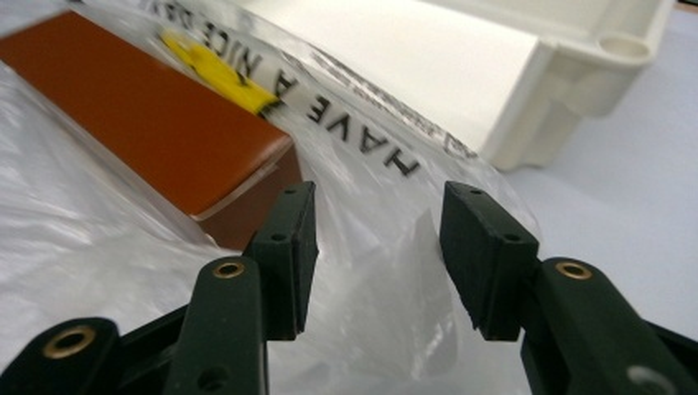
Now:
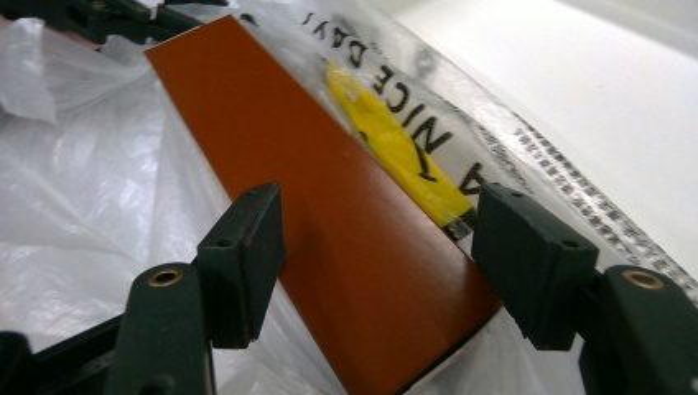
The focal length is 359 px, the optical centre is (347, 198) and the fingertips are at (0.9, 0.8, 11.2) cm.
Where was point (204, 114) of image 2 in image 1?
[56, 87]
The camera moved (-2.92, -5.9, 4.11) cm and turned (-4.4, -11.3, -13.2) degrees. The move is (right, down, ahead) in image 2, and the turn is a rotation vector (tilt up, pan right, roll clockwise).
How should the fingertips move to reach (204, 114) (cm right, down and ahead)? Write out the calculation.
Match in image 1: (56, 87)
Lens distortion: small
With the camera's turn undone = (56, 87) rotated by (4.4, 11.3, 13.2) degrees = (182, 20)
Disparity in y = 20 − 114 = -94 px
Pixels from centre = 20 − 198 = -178 px
Depth = (focal length × move down − pixels from centre × move ahead) ÷ disparity = (359 × (-5.9) − (-178) × 4.11) ÷ (-94) = (-2118.1 − (-731.58)) ÷ (-94) = -1386.52 ÷ (-94) = 14.8 cm
Right of the camera = (x − centre x) × depth ÷ focal length = (204 − 347) × 14.8 ÷ 359 = -5.9 cm
Down from the camera = (y − centre y) × depth ÷ focal length = (114 − 198) × 14.8 ÷ 359 = -3.5 cm
Offset = (right, down, depth) − fingertips = (-5.9, -3.5, 14.8) − (0.9, 0.8, 11.2) = (-6.8, -4.3, 3.6) cm
Between the fingers? no
